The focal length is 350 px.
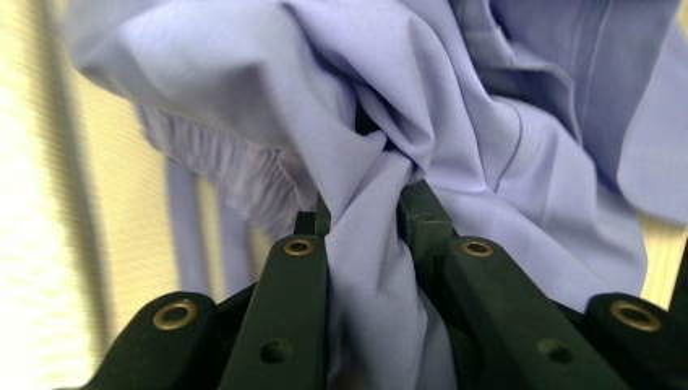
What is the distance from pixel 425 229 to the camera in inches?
2.95

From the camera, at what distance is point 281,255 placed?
0.069 metres

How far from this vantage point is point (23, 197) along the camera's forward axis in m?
0.139

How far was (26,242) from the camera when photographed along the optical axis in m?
0.140

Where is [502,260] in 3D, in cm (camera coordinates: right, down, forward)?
(3.0, 1.2, 6.5)

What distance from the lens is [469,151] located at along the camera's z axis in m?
0.101

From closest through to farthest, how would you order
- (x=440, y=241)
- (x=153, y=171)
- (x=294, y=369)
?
(x=294, y=369)
(x=440, y=241)
(x=153, y=171)

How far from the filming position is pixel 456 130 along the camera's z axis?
0.099m

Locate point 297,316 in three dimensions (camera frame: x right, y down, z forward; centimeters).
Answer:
(-0.7, 1.9, 5.4)

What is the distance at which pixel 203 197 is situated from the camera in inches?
4.42

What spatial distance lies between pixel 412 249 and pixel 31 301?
15.3 cm

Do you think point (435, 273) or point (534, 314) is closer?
point (534, 314)

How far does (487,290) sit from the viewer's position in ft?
0.190

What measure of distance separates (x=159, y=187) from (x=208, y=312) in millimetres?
72

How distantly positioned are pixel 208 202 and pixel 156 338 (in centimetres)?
6.5

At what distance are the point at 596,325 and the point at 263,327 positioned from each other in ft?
0.171

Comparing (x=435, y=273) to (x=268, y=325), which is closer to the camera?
(x=268, y=325)
